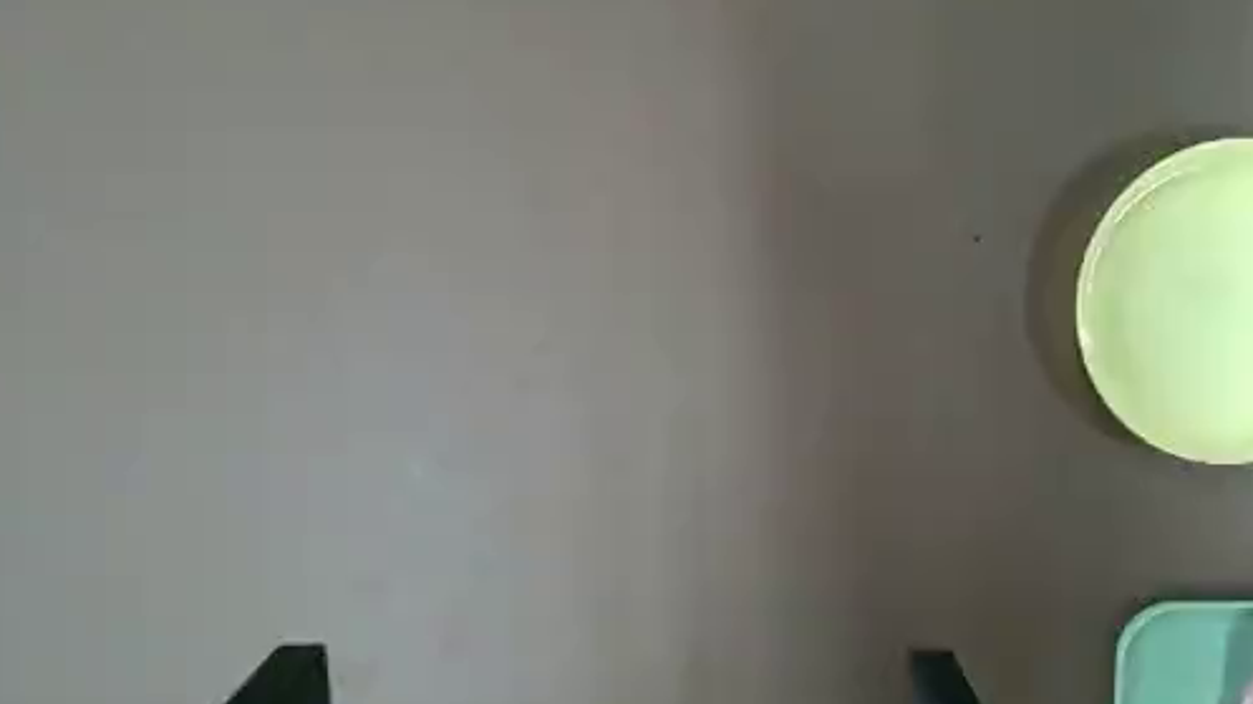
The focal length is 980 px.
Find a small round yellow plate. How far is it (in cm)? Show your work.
Pixel: (1239, 293)
Edge pixels: (1236, 140), (1236, 463)
Size in pixels = 463 - 140 = 323 px
Physical size ≈ 18.5 cm
Depth = focal length × physical size / size in pixels = 980 × 18.5 / 323 = 56.1 cm
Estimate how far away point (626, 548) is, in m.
0.574
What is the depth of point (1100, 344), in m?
0.563
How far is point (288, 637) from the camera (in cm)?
57.3
